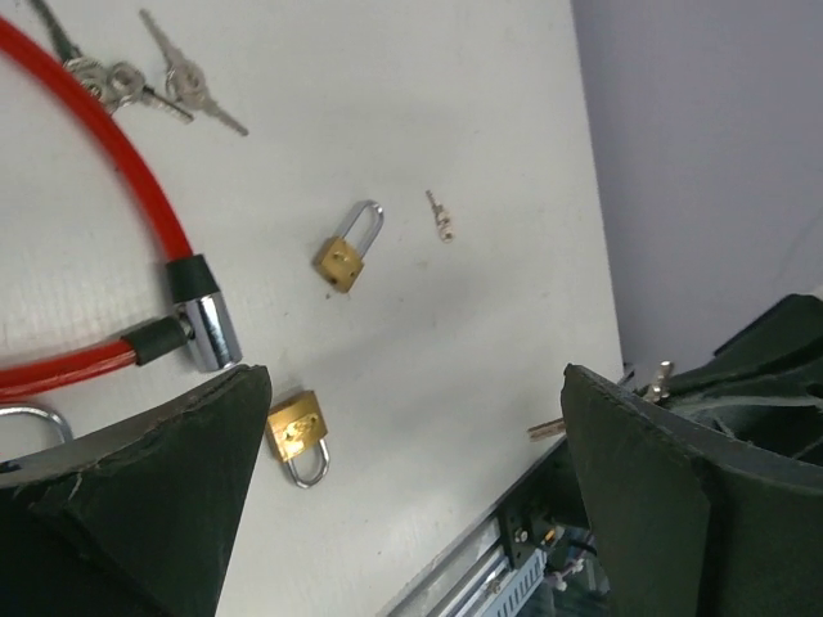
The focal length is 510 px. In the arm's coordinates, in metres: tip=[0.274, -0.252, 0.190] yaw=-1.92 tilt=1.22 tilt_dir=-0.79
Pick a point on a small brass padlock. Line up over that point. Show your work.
Small brass padlock: pixel (338, 262)
Spot straight below the gripper: (166, 377)
Error right in the image ~ 0.101 m
Error up in the image ~ 0.077 m
Image right, in the arm's axes = (cos(yaw), sin(yaw)) = (cos(-1.92), sin(-1.92)) = (-0.342, -0.940)
Image up, in the arm's axes = (-sin(yaw), cos(yaw)) = (0.940, -0.342)
Move = error right * image right + error up * image up = 0.101 * (-0.342, -0.940) + 0.077 * (0.940, -0.342) = (0.038, -0.121) m
Target = tip + move = (0.274, -0.252) + (0.038, -0.121) = (0.312, -0.373) m
Length of the move = sqrt(0.038**2 + (-0.121)**2) = 0.127 m
Already lined up (within 0.02 m)? 0.127 >= 0.02, so no
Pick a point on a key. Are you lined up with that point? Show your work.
Key: pixel (187, 86)
Spot straight below the gripper: (166, 377)
Error right in the image ~ -0.005 m (as if seen from straight overhead; perspective puts the point's pixel right of the landing spot)
Error up in the image ~ 0.157 m
Image right, in the arm's axes = (cos(yaw), sin(yaw)) = (cos(-1.92), sin(-1.92)) = (-0.342, -0.940)
Image up, in the arm's axes = (-sin(yaw), cos(yaw)) = (0.940, -0.342)
Move = error right * image right + error up * image up = -0.005 * (-0.342, -0.940) + 0.157 * (0.940, -0.342) = (0.149, -0.049) m
Target = tip + move = (0.274, -0.252) + (0.149, -0.049) = (0.423, -0.301) m
Length of the move = sqrt(0.149**2 + (-0.049)**2) = 0.157 m
Lined up (within 0.02 m)? 0.157 >= 0.02, so no
